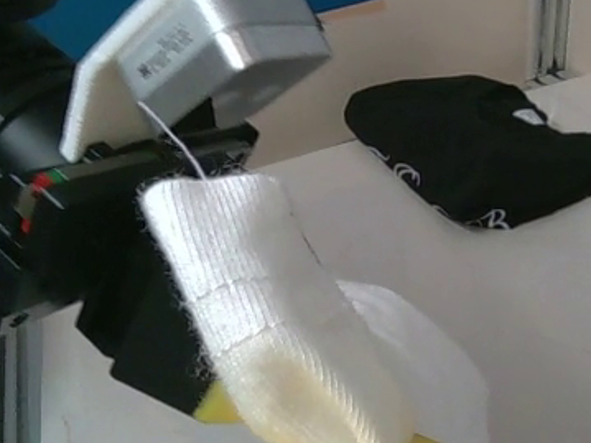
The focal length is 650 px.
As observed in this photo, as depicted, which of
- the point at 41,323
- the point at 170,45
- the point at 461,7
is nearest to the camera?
the point at 170,45

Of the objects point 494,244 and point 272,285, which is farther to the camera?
point 494,244

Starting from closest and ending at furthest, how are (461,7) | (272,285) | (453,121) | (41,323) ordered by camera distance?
(272,285) → (41,323) → (453,121) → (461,7)

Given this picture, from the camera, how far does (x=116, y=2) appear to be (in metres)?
0.680

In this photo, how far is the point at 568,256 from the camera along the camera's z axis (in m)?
0.540

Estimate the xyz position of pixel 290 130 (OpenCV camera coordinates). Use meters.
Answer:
(-0.004, -0.112, 0.814)

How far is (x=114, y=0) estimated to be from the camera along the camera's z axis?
26.70 inches

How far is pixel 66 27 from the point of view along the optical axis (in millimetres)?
677

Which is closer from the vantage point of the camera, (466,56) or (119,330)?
(119,330)

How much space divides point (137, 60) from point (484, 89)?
60.3 cm

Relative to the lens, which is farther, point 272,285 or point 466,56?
point 466,56

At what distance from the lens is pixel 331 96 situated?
0.809m

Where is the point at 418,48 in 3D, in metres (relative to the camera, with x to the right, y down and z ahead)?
(0.158, -0.221, 0.817)

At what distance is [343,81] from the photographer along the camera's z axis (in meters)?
0.804

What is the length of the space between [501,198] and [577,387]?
0.196 metres

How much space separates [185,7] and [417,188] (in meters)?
0.492

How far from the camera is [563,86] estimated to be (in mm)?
787

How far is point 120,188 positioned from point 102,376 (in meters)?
0.383

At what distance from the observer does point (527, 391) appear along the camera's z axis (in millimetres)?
438

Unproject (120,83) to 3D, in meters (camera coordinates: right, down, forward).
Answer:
(-0.048, -0.039, 0.191)

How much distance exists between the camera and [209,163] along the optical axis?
215mm

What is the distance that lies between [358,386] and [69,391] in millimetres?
498

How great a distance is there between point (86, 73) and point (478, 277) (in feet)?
1.383
